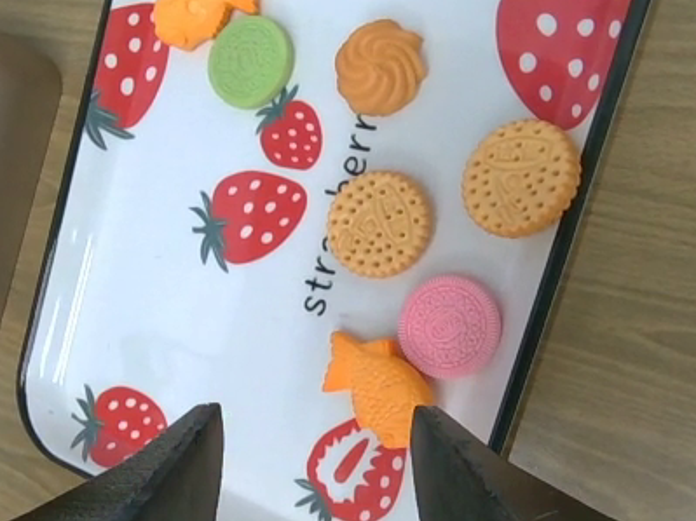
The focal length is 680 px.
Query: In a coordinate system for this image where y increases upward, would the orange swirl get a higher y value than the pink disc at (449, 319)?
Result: Yes.
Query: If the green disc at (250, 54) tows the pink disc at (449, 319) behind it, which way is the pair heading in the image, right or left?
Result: Left.
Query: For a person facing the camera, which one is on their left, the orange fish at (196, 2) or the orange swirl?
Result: The orange swirl.
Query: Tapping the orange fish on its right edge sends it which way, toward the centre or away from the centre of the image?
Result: Away from the centre.
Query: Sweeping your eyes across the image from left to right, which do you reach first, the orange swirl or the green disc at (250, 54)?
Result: The green disc.
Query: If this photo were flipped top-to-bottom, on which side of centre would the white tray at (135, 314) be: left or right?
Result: Left.
